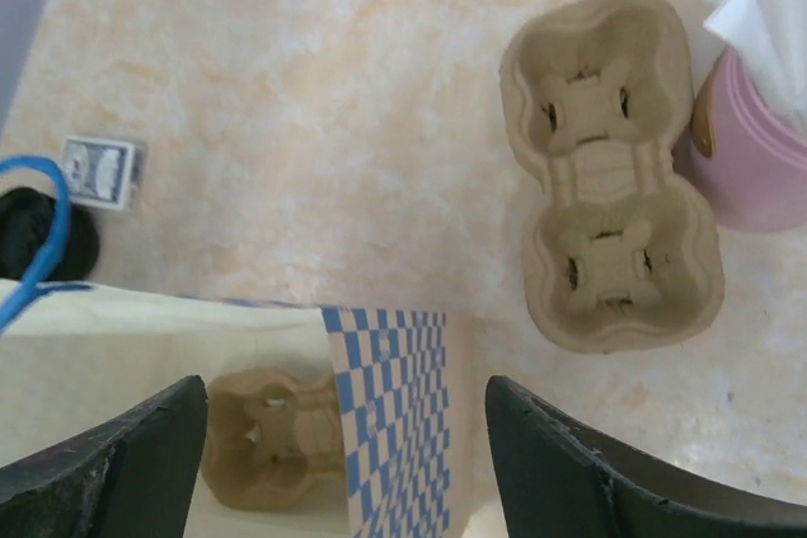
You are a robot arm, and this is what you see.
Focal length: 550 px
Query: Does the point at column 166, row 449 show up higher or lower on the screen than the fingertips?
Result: The point at column 166, row 449 is lower in the picture.
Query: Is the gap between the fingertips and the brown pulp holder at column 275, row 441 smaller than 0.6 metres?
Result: yes
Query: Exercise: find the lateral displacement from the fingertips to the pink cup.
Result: The lateral move that lines the hand up with the pink cup is 0.205 metres right.
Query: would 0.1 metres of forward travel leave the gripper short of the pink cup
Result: yes
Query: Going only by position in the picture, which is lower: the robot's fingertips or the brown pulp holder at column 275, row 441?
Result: The brown pulp holder at column 275, row 441 is lower in the picture.
